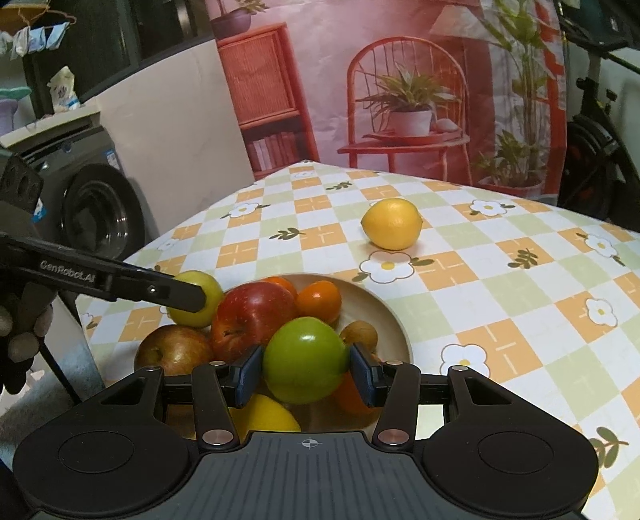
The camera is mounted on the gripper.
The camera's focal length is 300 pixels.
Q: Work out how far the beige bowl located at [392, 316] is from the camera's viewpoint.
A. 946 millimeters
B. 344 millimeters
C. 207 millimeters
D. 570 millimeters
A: C
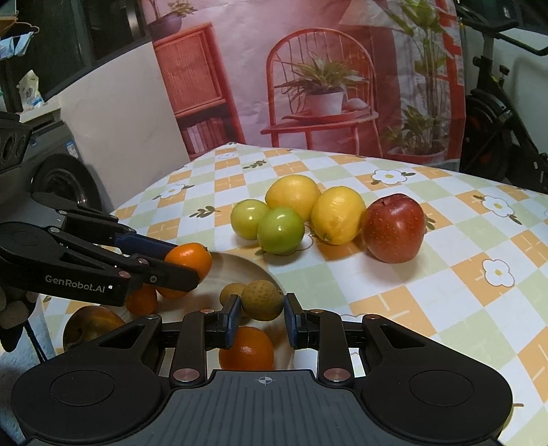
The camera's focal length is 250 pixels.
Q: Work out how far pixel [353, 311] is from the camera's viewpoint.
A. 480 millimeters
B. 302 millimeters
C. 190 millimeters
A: C
